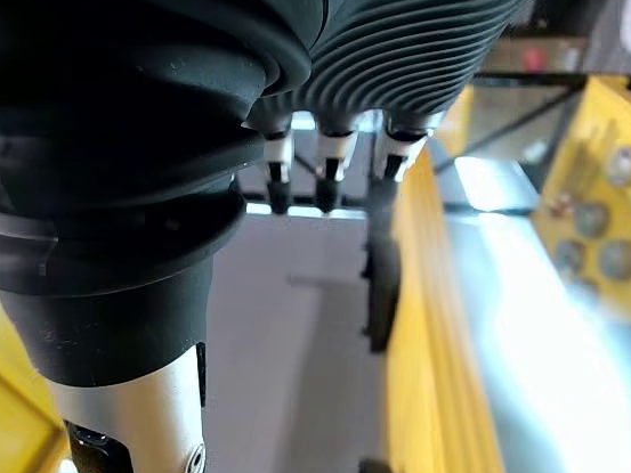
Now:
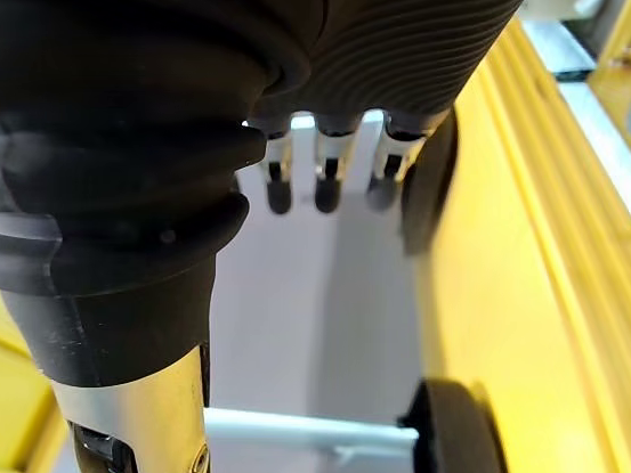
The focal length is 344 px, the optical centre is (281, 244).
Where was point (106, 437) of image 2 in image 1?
on the gripper
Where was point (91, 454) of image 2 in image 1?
on the gripper
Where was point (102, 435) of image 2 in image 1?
on the gripper
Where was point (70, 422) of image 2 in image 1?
on the gripper
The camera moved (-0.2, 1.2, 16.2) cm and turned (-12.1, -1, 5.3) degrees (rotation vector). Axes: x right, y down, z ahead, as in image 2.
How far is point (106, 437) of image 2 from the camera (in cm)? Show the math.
Match in image 1: it moves with the camera, so can't triangulate
Depth by eye ~ 8.2 cm
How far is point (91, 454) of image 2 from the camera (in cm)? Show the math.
Match in image 1: it moves with the camera, so can't triangulate
Depth by eye ~ 8.5 cm
